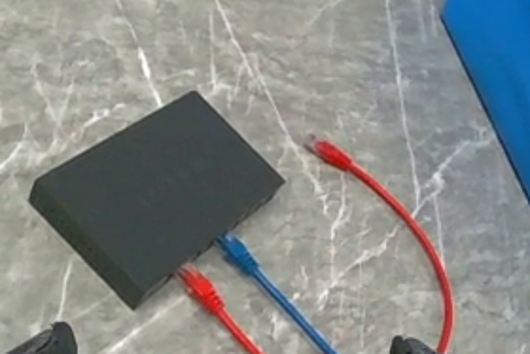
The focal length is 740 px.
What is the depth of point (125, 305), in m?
0.473
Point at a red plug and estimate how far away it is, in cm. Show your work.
Position in the image: (197, 284)
Endpoints: (182, 268), (222, 308)
Size in the image = sqrt((222 - 182)^2 + (308 - 268)^2) = 57 px
Physical size: about 3.8 cm
Depth = focal length * physical size / size in the image = 740 * 3.8 / 57 = 49.3 cm
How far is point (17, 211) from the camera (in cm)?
47.3
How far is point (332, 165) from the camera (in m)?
0.627
